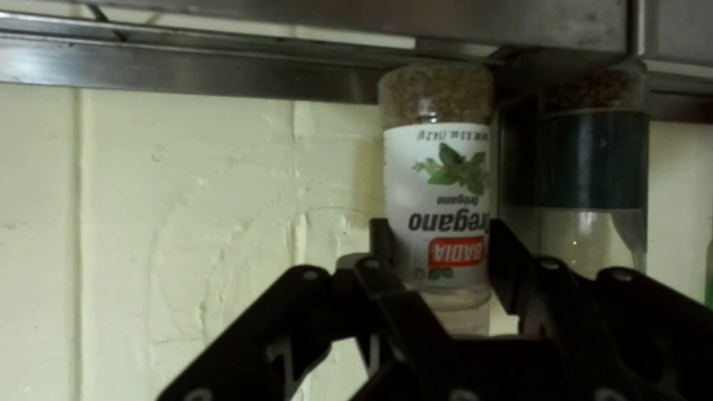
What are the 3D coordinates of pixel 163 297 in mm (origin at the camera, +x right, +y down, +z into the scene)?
(-82, 40, 172)

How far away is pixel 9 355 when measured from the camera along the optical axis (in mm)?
159

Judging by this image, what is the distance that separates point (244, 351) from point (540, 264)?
89mm

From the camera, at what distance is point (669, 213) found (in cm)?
23.4

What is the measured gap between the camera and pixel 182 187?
172 mm

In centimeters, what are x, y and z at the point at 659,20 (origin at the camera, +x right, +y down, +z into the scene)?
(8.7, -5.3, 11.8)

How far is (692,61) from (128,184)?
203mm

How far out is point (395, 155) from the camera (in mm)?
149

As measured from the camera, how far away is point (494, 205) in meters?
0.21

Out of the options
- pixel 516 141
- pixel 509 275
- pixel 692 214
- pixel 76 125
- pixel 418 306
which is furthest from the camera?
pixel 692 214

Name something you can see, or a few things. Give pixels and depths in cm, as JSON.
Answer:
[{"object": "jar", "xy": [593, 162], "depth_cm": 16.7}, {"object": "bottle", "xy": [437, 167], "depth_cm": 14.0}]

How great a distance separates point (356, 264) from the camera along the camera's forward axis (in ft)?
0.41

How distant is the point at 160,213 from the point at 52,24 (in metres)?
0.08

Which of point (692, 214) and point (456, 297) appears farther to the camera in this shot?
point (692, 214)

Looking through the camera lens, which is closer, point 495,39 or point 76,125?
point 495,39

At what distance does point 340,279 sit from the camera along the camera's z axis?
0.411 ft

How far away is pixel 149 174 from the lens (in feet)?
0.55

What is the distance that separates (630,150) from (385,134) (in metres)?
0.10
